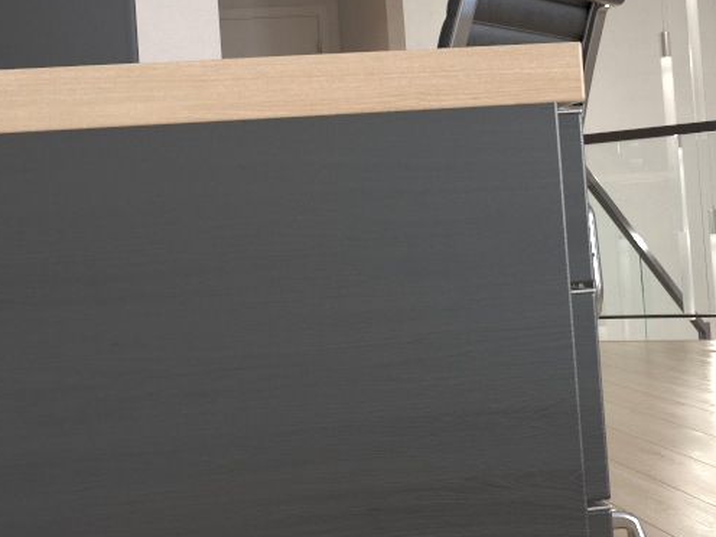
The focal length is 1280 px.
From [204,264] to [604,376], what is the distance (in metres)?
4.22

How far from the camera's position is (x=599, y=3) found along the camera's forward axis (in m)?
2.01

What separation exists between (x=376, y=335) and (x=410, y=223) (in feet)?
0.26

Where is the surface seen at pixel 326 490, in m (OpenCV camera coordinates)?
(-0.02, 0.15, 0.87)

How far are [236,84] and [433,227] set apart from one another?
0.55 feet

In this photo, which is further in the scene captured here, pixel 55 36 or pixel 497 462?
pixel 55 36

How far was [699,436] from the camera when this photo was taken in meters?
3.53

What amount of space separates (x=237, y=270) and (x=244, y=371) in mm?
67

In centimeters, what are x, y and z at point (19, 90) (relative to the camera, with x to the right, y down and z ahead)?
(-22, -12, 82)

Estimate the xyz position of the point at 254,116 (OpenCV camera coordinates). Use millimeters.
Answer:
(-69, -102, 853)

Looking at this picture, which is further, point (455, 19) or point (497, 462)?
point (455, 19)

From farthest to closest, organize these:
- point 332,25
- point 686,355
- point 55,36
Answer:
point 332,25 → point 686,355 → point 55,36

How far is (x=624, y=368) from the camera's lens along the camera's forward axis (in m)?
5.11

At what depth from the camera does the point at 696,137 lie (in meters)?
5.94

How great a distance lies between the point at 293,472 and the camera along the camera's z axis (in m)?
0.86

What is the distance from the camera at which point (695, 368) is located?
4.96m

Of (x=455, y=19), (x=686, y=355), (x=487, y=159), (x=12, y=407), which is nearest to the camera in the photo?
(x=12, y=407)

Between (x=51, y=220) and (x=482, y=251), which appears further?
(x=482, y=251)

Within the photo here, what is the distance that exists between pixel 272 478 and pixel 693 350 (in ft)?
16.3

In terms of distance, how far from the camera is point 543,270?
2.93 feet

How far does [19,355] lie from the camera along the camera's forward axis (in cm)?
83

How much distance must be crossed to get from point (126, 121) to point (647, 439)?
2907mm

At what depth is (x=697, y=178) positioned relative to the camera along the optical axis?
19.5 ft
